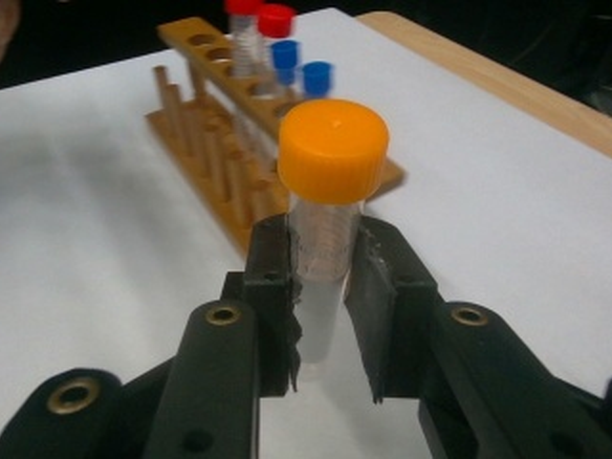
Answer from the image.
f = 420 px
(1) In terms of distance to the camera, which is greater: the orange cap or the white table sheet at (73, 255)? Answer in a sentence.
Solution: That would be the white table sheet.
(2) what is distance of the wooden tube rack to the camera
Answer in a sentence.
Solution: The camera is 0.247 m from the wooden tube rack.
(3) The orange cap — how wide is it in reality? Tell me briefly.
Solution: Somewhere near 0.016 m.
(4) Next, the distance between the white table sheet at (73, 255) and the wooden tube rack at (238, 182). Tell me briefly.
Solution: Looks like 0.129 m.
